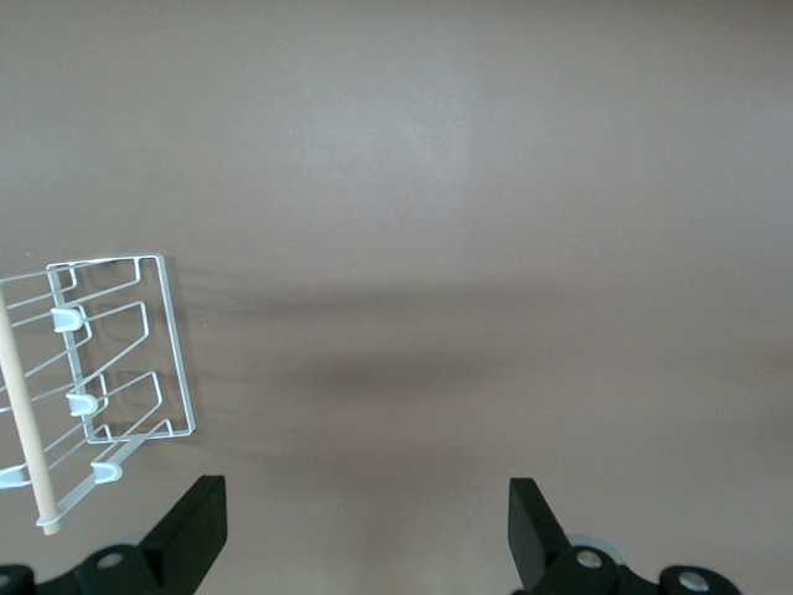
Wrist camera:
1. Measure the gap from the fingertips to the pale wooden dowel at (9, 356). [centimeters] A rough figure will do. Format: JSON
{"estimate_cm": 41}
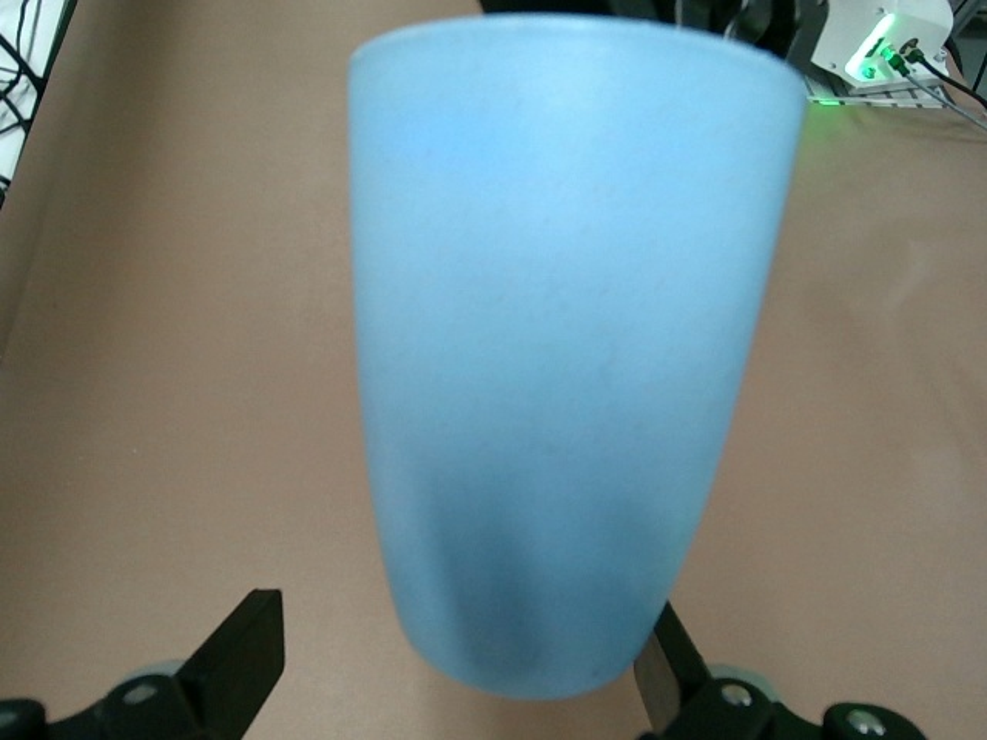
2. Measure the gap from the fingertips to the light-blue cup at (571, 178). [centimeters] A rough figure will do. Format: JSON
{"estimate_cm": 12}
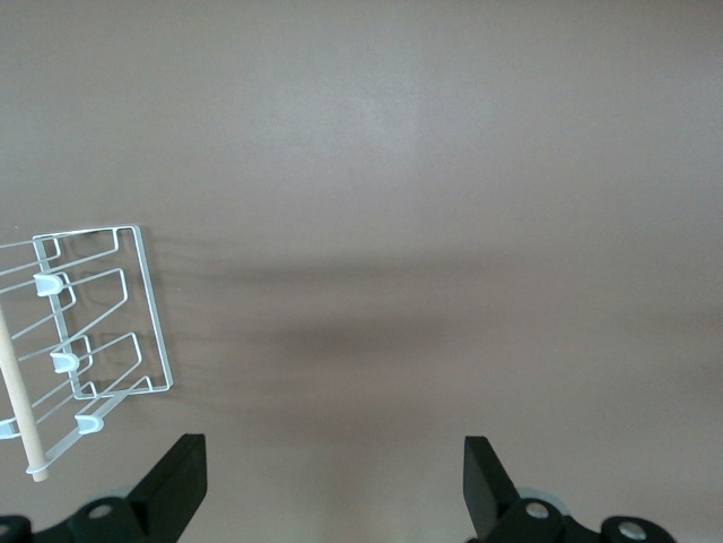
3. Measure the gap from the fingertips to the pale wooden dowel at (8, 362). [centimeters] A rough figure will do. Format: JSON
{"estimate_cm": 41}
